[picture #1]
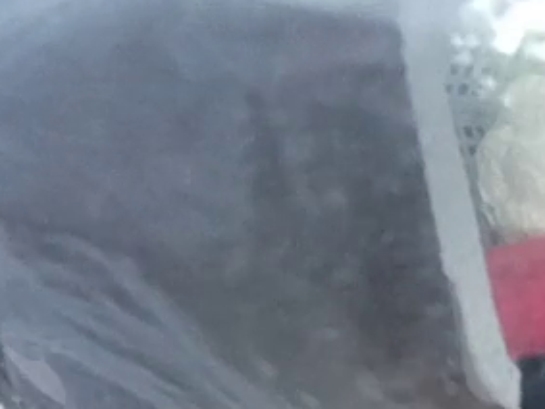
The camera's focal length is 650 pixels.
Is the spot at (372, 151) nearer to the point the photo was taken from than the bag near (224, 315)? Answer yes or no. no
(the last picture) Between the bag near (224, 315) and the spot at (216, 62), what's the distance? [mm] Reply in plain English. Straight line: 174mm.
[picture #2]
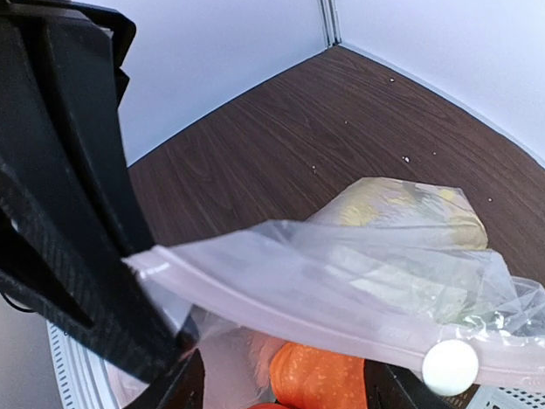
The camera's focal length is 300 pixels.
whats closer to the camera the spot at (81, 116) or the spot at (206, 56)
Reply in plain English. The spot at (81, 116) is closest.
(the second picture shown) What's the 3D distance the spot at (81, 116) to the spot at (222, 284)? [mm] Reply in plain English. Straight line: 40mm.
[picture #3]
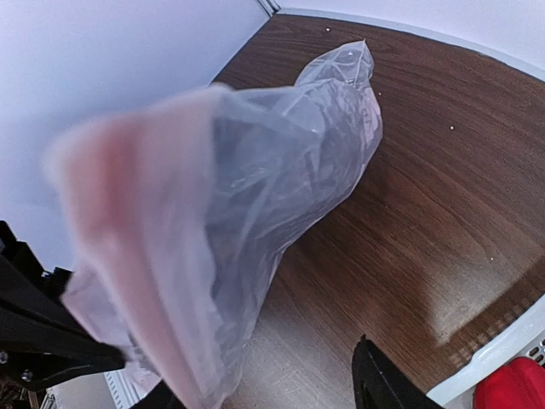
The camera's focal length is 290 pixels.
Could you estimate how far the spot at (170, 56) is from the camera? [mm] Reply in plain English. The depth is 562mm.
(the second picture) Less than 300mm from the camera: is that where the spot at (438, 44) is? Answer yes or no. no
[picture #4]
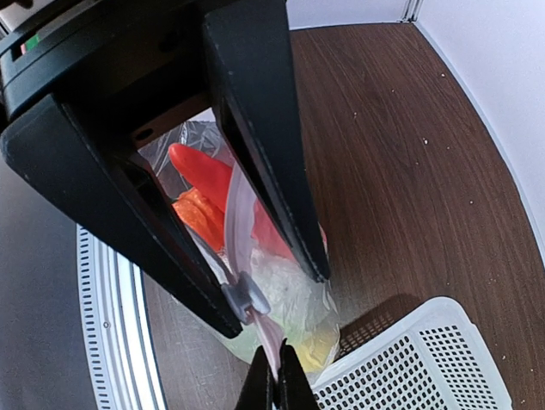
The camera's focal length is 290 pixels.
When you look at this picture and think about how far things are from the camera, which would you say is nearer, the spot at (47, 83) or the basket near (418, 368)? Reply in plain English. That's the spot at (47, 83).
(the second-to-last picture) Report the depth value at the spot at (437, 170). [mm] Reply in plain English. It's roughly 280mm from the lens.
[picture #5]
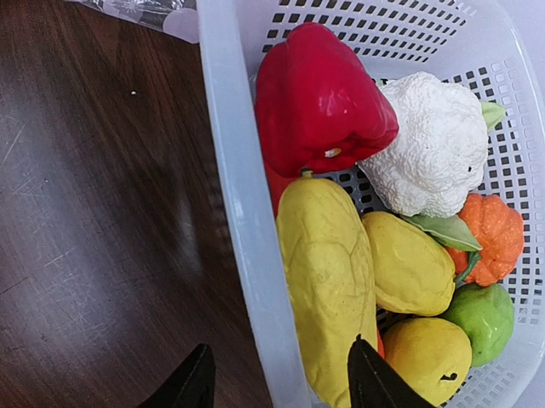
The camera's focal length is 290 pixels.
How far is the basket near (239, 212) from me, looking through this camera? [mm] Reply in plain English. Close to 82mm.
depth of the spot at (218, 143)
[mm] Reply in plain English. 81mm or so.
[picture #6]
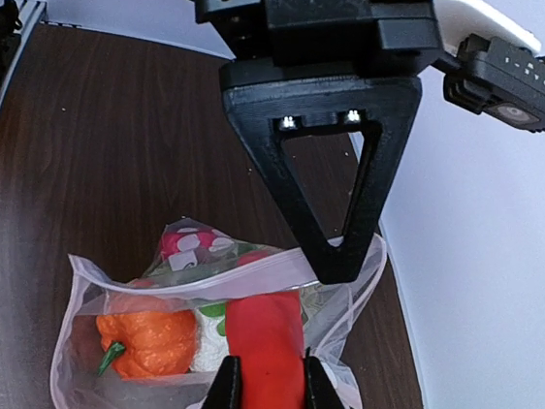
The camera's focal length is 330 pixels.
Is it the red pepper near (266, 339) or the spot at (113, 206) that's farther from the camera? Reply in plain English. Probably the spot at (113, 206).
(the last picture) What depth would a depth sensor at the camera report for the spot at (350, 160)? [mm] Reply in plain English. Looks like 712mm.
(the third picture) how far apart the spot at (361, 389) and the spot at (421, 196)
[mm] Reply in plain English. I get 247mm.
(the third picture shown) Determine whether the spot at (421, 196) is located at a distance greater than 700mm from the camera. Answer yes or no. no
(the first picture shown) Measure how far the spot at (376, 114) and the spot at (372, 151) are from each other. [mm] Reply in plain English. Approximately 30mm.
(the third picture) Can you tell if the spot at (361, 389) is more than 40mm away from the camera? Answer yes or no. yes
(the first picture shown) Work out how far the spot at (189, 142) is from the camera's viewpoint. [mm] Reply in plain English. I'd say 382mm.
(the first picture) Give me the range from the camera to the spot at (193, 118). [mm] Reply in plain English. Roughly 391mm.
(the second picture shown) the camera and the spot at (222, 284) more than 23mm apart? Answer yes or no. yes
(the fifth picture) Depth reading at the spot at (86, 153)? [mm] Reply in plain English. That's 157mm.
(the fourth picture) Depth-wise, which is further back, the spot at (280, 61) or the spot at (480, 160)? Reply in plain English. The spot at (480, 160) is more distant.
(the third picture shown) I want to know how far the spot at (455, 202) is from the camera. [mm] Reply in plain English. The camera is 259mm from the spot at (455, 202).
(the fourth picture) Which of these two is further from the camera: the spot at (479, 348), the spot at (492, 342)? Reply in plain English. The spot at (492, 342) sits farther back.
